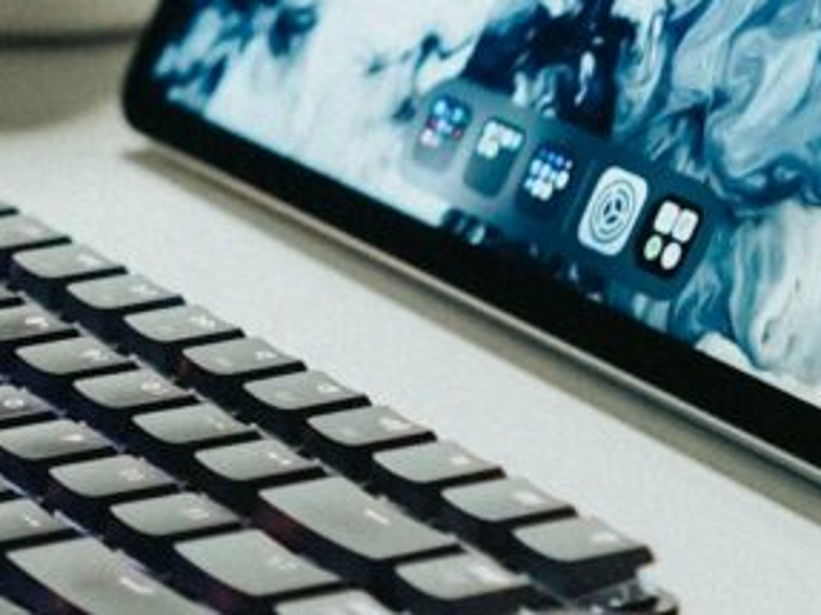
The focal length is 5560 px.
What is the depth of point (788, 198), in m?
0.861
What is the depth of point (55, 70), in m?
1.046
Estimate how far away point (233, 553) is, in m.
0.765
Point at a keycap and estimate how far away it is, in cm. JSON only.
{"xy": [347, 524], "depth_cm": 77.7}
